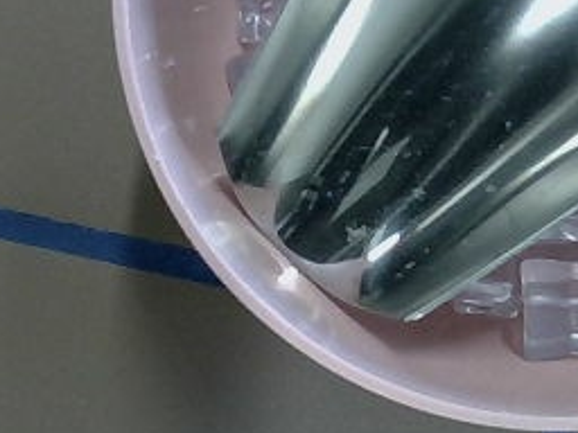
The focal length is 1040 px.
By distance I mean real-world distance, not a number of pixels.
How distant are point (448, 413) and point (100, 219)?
0.485 ft

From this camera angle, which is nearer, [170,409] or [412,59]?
[412,59]

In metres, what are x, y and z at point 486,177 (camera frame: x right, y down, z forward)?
(0.050, -0.010, 0.265)

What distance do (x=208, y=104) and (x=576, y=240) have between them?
107 mm

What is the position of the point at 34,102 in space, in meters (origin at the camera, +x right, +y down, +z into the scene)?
(-0.082, -0.036, 0.342)

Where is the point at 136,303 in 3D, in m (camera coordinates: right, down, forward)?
(-0.049, 0.028, 0.337)

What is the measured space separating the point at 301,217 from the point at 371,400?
0.277 feet

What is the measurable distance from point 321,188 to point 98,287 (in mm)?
100

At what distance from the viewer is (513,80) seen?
260mm

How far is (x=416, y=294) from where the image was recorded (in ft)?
0.89

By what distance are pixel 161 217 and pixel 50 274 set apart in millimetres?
40

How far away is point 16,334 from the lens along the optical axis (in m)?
0.34

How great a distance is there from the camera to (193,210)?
24.5 centimetres

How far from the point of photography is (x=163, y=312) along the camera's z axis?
336 mm

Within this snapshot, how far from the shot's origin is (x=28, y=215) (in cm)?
33.9

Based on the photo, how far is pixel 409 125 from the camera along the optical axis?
26.6cm

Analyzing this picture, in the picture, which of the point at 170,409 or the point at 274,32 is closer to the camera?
the point at 274,32

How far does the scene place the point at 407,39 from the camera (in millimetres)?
262

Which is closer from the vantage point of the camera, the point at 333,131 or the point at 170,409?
the point at 333,131

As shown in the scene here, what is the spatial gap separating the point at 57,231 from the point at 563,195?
163mm

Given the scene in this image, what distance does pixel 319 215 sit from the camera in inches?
10.83
